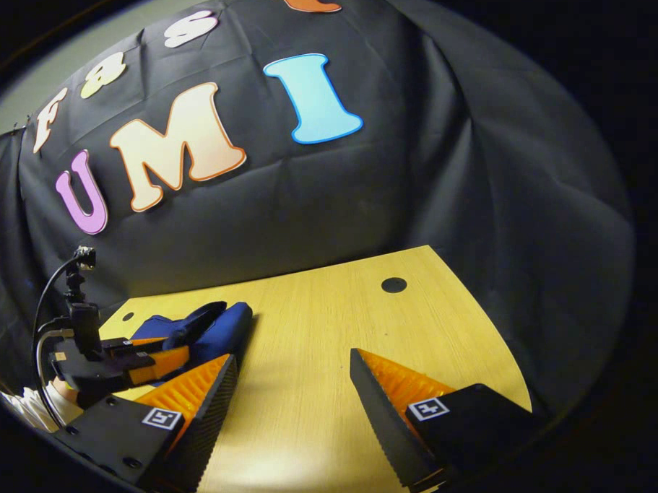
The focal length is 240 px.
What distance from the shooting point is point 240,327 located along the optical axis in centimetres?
45.5

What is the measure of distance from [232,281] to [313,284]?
11.09 inches

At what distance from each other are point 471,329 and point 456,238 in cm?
42.1

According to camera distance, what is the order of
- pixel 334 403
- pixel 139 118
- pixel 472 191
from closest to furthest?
1. pixel 334 403
2. pixel 139 118
3. pixel 472 191

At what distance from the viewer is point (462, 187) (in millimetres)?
650

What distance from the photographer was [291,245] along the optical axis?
2.226ft

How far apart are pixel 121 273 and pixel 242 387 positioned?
2.482ft

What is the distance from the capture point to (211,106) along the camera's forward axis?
1.523ft

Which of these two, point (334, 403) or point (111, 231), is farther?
point (111, 231)

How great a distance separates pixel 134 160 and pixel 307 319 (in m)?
0.744

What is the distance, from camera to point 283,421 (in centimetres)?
27.0

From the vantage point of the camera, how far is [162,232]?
0.605 m

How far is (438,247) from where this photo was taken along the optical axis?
73.2 cm

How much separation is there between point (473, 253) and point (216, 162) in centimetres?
91.4

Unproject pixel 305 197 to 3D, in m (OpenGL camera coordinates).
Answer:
(-0.062, 0.152, -0.617)

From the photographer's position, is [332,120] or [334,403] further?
[332,120]

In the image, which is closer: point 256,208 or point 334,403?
point 334,403

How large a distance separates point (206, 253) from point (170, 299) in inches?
11.31

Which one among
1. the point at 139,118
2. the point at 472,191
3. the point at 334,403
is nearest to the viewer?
the point at 334,403

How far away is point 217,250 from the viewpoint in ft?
2.162

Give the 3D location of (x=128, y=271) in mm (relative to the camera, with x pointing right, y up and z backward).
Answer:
(-771, -101, -647)

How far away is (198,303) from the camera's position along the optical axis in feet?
2.162

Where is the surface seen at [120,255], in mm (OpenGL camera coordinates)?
(-779, -30, -613)
